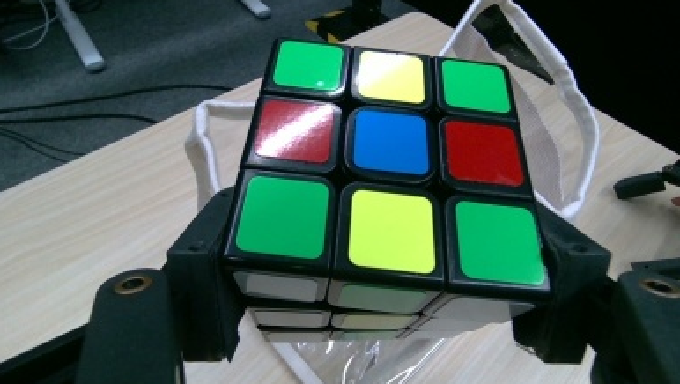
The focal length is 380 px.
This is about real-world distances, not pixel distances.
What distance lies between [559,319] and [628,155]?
19.53 inches

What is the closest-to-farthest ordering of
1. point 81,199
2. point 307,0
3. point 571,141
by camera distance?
point 81,199 → point 571,141 → point 307,0

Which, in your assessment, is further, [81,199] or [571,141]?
[571,141]

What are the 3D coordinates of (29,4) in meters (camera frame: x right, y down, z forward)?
(-1.419, -0.856, 1.714)

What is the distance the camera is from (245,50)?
164.7cm

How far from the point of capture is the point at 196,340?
7.1 cm

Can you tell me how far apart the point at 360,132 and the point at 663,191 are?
0.49 meters

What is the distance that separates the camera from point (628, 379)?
6.1 cm

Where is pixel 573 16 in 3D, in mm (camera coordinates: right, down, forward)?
(397, -298, 650)

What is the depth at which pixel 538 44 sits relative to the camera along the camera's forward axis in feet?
0.79

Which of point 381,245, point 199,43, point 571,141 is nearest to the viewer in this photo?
point 381,245

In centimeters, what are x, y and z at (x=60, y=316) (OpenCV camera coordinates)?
(-22.3, 9.9, 29.9)

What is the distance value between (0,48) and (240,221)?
191.8 centimetres

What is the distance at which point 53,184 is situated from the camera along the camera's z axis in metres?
0.38

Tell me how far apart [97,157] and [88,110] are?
119.2 centimetres

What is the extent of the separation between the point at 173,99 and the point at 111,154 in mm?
1135

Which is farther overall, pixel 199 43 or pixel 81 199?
pixel 199 43

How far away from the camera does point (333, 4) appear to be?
193.4 cm

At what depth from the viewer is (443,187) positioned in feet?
0.25

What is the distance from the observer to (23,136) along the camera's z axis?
1273mm

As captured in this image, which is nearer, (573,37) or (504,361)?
(504,361)

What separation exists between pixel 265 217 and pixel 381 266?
22 millimetres

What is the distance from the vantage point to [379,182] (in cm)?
7.4
